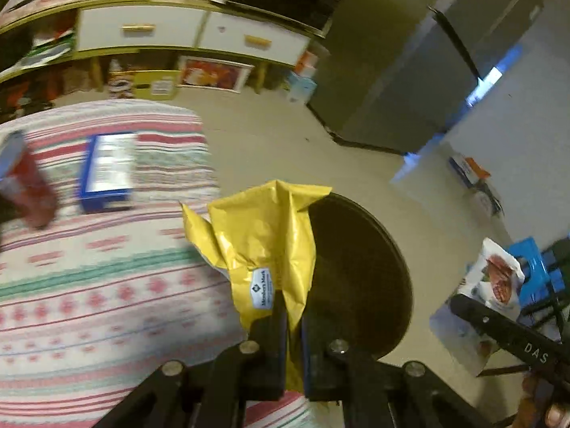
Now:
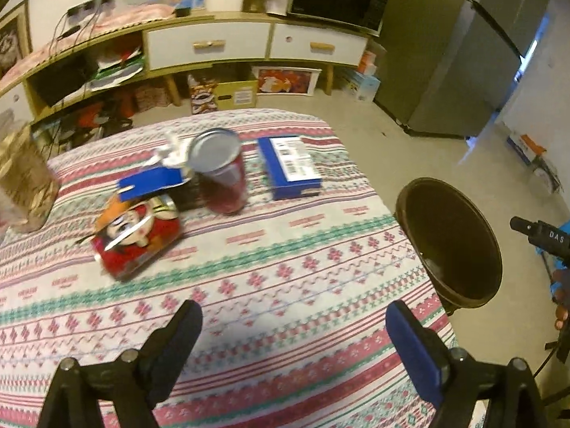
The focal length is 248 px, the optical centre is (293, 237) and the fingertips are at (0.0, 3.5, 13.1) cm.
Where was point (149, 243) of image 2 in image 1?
out of view
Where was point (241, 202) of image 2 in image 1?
[41, 216]
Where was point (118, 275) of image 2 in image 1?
out of view
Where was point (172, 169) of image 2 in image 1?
out of view
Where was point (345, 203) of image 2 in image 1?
[165, 222]
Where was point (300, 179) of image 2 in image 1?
[103, 189]
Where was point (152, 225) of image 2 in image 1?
out of view
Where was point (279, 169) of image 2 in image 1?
[86, 176]
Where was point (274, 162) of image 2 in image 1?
[89, 165]
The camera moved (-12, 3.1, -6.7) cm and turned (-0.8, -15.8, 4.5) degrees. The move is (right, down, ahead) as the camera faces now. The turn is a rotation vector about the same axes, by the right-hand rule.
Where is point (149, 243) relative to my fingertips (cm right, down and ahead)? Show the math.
Match in image 1: out of view, so can't triangulate
Depth by eye ≈ 18.8 cm
Right of the camera ≈ -12.4 cm
Down from the camera ≈ 0.5 cm
From the fingertips = (right, down, depth) − fingertips = (-12.4, 0.5, 18.8) − (0.0, 3.5, 13.1) = (-12.4, -3.0, 5.7) cm
Would the fingertips close on that exact spot? no
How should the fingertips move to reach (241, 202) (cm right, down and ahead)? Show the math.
Match in image 1: (41, 216)
Lens distortion: too large to triangulate
Depth by eye ≈ 24.3 cm
Right of the camera = (x − centre x) × depth ÷ focal length = (241 − 293) × 24.3 ÷ 248 = -5.1 cm
Down from the camera = (y − centre y) × depth ÷ focal length = (202 − 237) × 24.3 ÷ 248 = -3.4 cm
From the fingertips = (right, down, depth) − fingertips = (-5.1, -3.4, 24.3) − (0.0, 3.5, 13.1) = (-5.1, -6.9, 11.2) cm
Would the fingertips close on that exact spot? no
